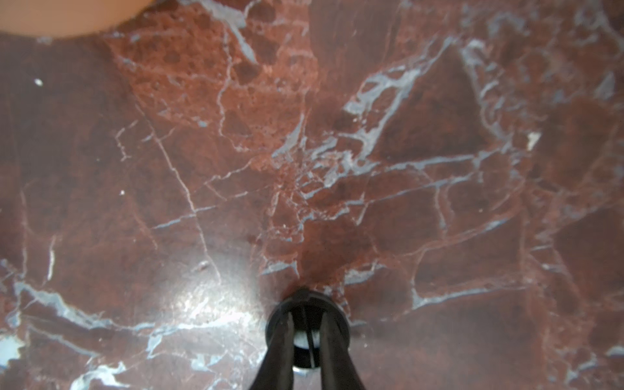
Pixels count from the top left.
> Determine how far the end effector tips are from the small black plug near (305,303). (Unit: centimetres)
0.9 cm
